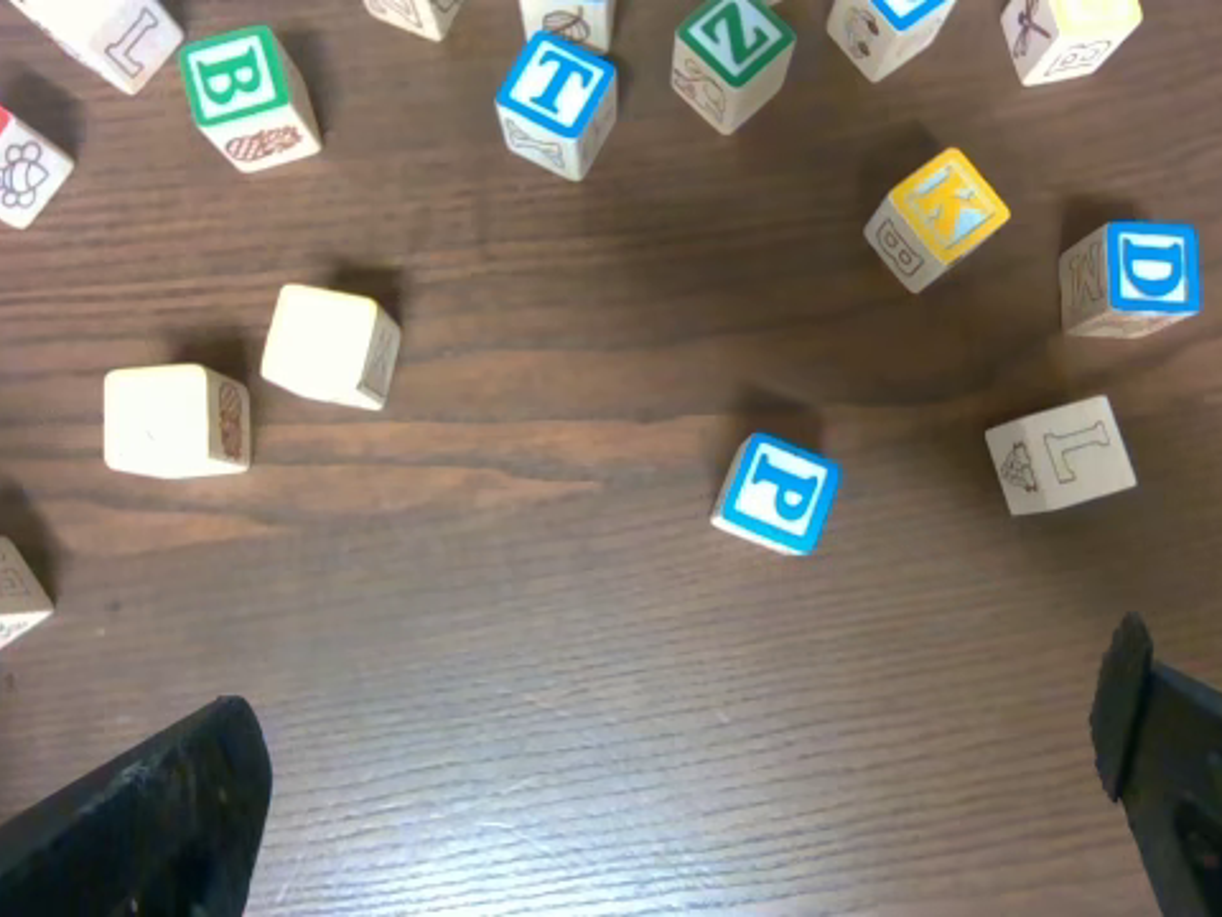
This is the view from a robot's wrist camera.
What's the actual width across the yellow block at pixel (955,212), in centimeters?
3 cm
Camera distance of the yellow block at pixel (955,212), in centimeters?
27 cm
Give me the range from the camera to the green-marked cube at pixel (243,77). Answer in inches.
10 in
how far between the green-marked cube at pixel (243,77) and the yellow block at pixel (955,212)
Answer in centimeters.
23 cm
